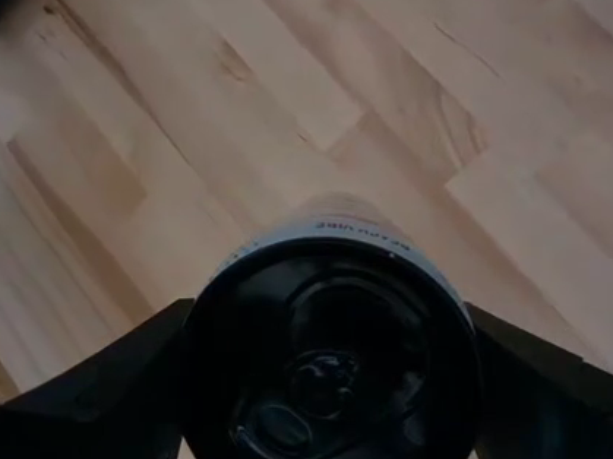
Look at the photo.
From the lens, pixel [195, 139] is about 40 centimeters away.
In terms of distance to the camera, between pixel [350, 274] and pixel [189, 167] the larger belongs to pixel [189, 167].
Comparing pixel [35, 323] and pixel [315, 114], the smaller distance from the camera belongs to pixel [315, 114].
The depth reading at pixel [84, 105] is 44 centimeters.
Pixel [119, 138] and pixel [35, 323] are 20 centimeters apart.
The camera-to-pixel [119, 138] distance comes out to 42 centimeters.
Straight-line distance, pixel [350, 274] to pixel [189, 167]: 34 centimeters.
